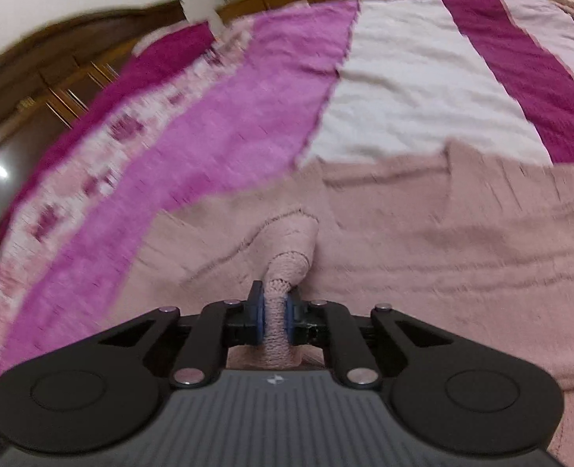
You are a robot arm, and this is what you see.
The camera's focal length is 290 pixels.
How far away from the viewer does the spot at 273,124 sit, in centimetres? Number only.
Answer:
45.3
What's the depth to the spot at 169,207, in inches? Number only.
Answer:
14.5
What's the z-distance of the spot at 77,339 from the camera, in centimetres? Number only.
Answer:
24.9
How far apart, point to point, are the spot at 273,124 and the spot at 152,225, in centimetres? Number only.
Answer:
25.3
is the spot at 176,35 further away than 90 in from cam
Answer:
No
